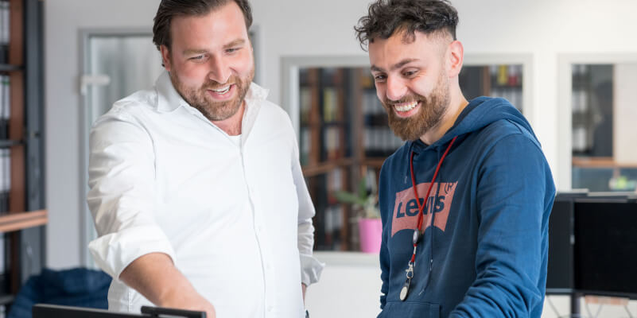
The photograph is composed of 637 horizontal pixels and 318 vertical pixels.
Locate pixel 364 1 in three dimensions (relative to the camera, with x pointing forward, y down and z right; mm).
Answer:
(3797, -946, 278)

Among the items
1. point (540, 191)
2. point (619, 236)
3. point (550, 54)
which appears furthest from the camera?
point (550, 54)

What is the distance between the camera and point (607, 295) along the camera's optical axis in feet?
8.14

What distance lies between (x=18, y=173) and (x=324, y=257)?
1.96 metres

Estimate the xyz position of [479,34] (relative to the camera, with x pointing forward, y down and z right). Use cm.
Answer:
(371, -73, 94)

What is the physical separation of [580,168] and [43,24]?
3501mm

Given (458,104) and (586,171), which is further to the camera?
(586,171)

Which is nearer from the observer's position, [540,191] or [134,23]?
[540,191]

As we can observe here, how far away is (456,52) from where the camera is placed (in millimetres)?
1248

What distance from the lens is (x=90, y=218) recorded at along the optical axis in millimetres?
4102

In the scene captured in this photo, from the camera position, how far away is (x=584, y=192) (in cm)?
261

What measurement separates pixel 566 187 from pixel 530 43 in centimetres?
87

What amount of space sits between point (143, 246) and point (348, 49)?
2.94 m

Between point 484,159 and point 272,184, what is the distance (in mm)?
619

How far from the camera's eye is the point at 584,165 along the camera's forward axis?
3.89 meters

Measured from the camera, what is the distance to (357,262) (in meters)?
3.89

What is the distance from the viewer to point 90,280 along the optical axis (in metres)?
3.50

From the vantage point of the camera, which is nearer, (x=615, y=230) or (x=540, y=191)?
(x=540, y=191)

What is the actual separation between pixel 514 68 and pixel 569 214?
2935mm

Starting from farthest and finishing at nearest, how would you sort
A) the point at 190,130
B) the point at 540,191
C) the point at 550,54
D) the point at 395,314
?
1. the point at 550,54
2. the point at 190,130
3. the point at 395,314
4. the point at 540,191

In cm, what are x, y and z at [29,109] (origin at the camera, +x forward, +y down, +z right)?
(387, -31, -178)

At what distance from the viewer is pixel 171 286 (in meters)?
0.96

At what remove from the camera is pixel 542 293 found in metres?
1.15
